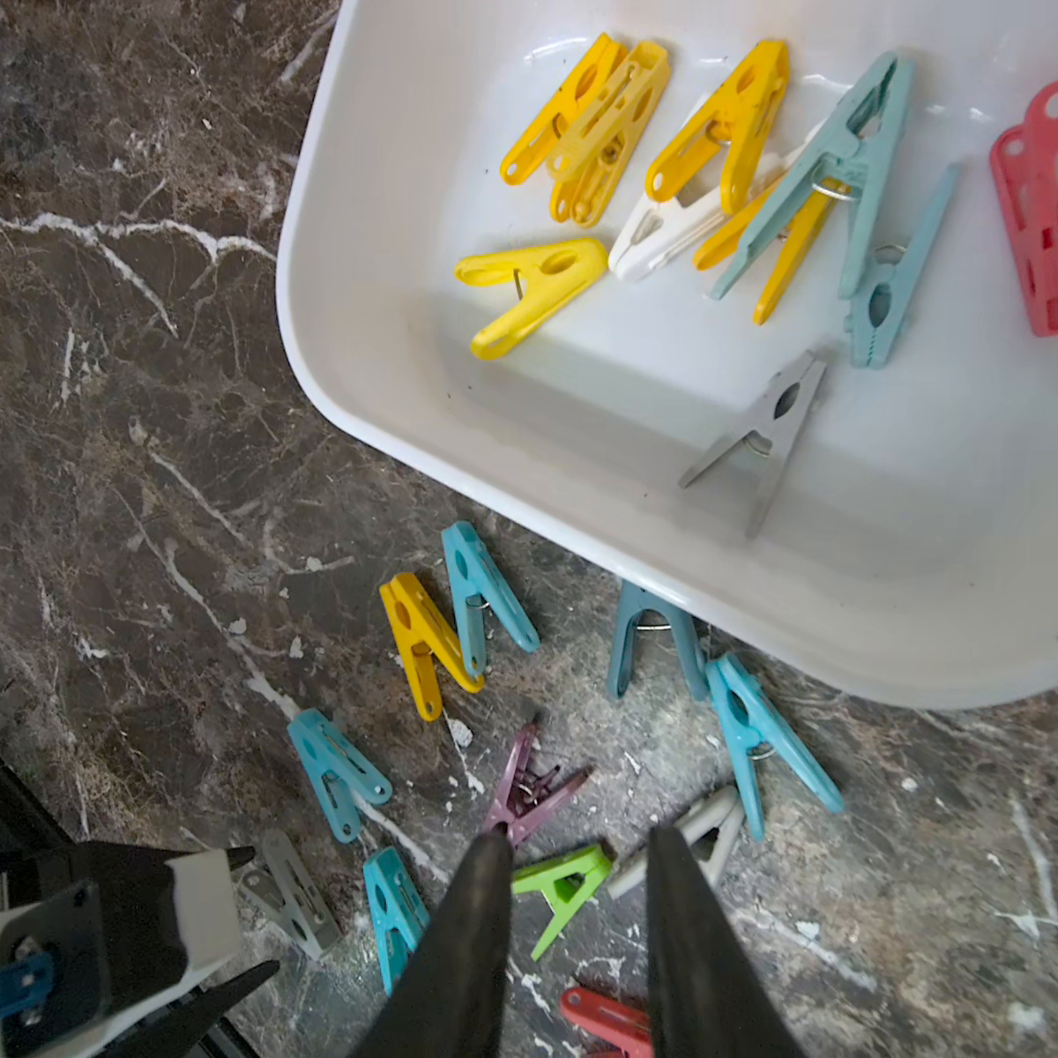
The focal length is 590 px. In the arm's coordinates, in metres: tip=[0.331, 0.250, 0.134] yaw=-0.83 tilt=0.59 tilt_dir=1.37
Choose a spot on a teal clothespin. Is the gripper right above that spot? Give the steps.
Teal clothespin: pixel (750, 721)
Going straight down, the gripper lands at: (699, 693)
Error right in the picture ≈ 0.015 m
Error up in the picture ≈ -0.009 m
Picture right, in the arm's axes = (cos(yaw), sin(yaw)) = (cos(-0.83), sin(-0.83)) = (0.675, -0.738)
Picture up, in the arm's axes = (-sin(yaw), cos(yaw)) = (0.738, 0.675)
Move = error right × picture right + error up × picture up = 0.015 × (0.675, -0.738) + (-0.009) × (0.738, 0.675) = (0.003, -0.017) m
Goal = tip + move = (0.331, 0.250) + (0.003, -0.017) = (0.334, 0.233) m
Length of the move = √(0.003² + (-0.017)²) = 0.017 m
Lined up (within 0.02 m)? 0.017 < 0.02, so yes
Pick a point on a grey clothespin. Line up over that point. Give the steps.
Grey clothespin: pixel (774, 416)
Going straight down, the gripper lands at: (699, 693)
Error right in the picture ≈ 0.022 m
Error up in the picture ≈ 0.085 m
Picture right, in the arm's axes = (cos(yaw), sin(yaw)) = (cos(-0.83), sin(-0.83)) = (0.675, -0.738)
Picture up, in the arm's axes = (-sin(yaw), cos(yaw)) = (0.738, 0.675)
Move = error right × picture right + error up × picture up = 0.022 × (0.675, -0.738) + 0.085 × (0.738, 0.675) = (0.078, 0.041) m
Goal = tip + move = (0.331, 0.250) + (0.078, 0.041) = (0.409, 0.291) m
Length of the move = √(0.078² + 0.041²) = 0.088 m
Already lined up (within 0.02 m)? 0.088 ≥ 0.02, so no
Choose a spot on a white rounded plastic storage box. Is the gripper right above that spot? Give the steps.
White rounded plastic storage box: pixel (1015, 479)
Going straight down, the gripper lands at: (699, 693)
Error right in the picture ≈ 0.088 m
Error up in the picture ≈ 0.064 m
Picture right, in the arm's axes = (cos(yaw), sin(yaw)) = (cos(-0.83), sin(-0.83)) = (0.675, -0.738)
Picture up, in the arm's axes = (-sin(yaw), cos(yaw)) = (0.738, 0.675)
Move = error right × picture right + error up × picture up = 0.088 × (0.675, -0.738) + 0.064 × (0.738, 0.675) = (0.107, -0.022) m
Goal = tip + move = (0.331, 0.250) + (0.107, -0.022) = (0.438, 0.228) m
Length of the move = √(0.107² + (-0.022)²) = 0.109 m
Lined up (within 0.02 m)? 0.109 ≥ 0.02, so no
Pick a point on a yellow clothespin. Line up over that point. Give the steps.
Yellow clothespin: pixel (556, 270)
Going straight down, the gripper lands at: (699, 693)
Error right in the picture ≈ -0.052 m
Error up in the picture ≈ 0.137 m
Picture right, in the arm's axes = (cos(yaw), sin(yaw)) = (cos(-0.83), sin(-0.83)) = (0.675, -0.738)
Picture up, in the arm's axes = (-sin(yaw), cos(yaw)) = (0.738, 0.675)
Move = error right × picture right + error up × picture up = -0.052 × (0.675, -0.738) + 0.137 × (0.738, 0.675) = (0.066, 0.131) m
Goal = tip + move = (0.331, 0.250) + (0.066, 0.131) = (0.397, 0.381) m
Length of the move = √(0.066² + 0.131²) = 0.147 m
Already lined up (within 0.02 m)? 0.147 ≥ 0.02, so no
